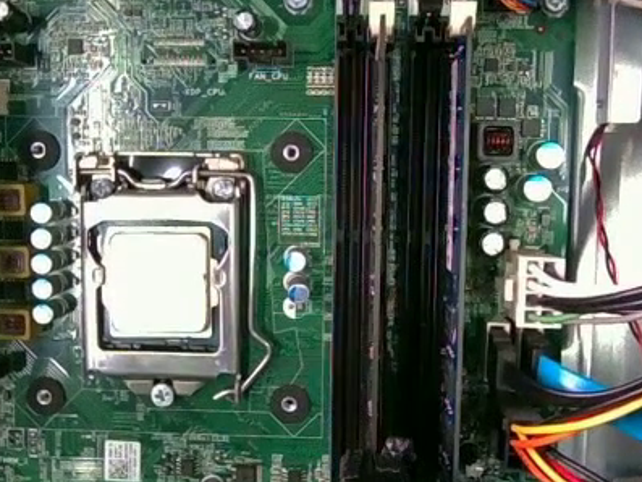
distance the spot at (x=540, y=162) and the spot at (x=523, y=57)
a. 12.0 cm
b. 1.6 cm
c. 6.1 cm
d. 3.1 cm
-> d. 3.1 cm
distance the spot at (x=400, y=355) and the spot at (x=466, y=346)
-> 2.0 cm
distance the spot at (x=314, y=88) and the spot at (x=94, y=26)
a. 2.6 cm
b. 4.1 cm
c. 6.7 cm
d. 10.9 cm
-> c. 6.7 cm
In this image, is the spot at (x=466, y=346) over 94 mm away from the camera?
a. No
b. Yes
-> b. Yes
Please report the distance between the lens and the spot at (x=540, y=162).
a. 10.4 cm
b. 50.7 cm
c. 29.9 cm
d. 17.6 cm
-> d. 17.6 cm
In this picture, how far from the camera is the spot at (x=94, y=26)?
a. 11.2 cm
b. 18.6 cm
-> b. 18.6 cm
